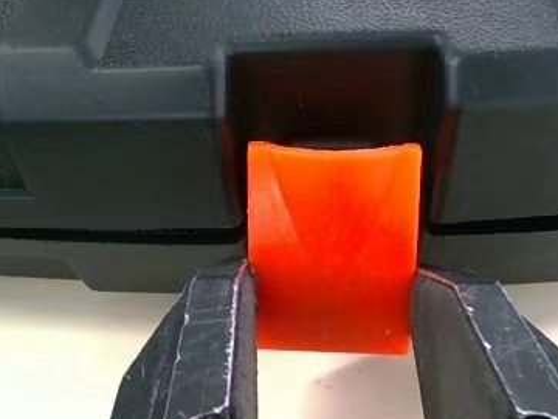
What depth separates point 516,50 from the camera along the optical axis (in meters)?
0.095

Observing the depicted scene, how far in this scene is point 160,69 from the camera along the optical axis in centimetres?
9.8

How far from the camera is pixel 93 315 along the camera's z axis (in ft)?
0.466

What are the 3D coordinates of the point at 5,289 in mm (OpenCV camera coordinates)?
(-66, 19, 148)

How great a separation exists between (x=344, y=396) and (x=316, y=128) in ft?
0.179

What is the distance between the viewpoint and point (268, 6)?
10.6cm

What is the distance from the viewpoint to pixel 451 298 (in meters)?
0.083

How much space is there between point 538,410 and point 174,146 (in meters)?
0.067

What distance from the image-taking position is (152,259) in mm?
125

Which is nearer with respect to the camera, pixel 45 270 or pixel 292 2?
pixel 292 2

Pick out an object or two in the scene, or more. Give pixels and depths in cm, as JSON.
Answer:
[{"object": "small orange latch", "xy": [334, 247], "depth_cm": 9.8}]

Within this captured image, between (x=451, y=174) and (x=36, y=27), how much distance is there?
0.074 metres

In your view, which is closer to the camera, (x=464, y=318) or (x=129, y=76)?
(x=464, y=318)

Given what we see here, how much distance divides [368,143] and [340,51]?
0.66 inches

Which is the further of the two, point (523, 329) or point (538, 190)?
point (538, 190)

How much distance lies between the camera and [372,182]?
9.7cm

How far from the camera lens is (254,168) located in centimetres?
10.1

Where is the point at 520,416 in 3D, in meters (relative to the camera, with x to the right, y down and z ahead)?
(0.024, 0.021, 0.060)
